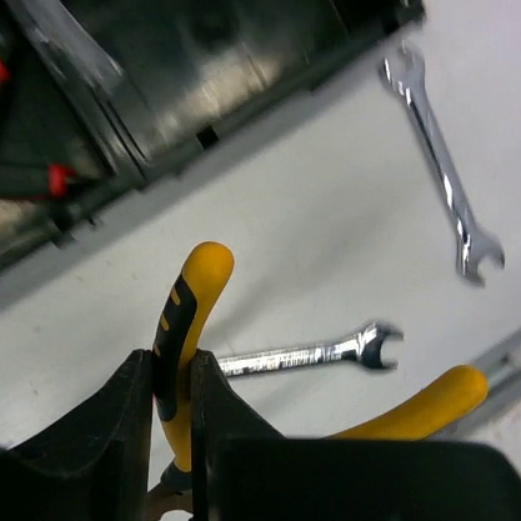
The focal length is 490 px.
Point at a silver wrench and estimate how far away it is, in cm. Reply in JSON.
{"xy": [405, 80], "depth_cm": 29.2}
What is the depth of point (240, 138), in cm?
28.1
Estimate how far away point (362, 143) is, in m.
0.29
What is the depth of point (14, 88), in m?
0.25
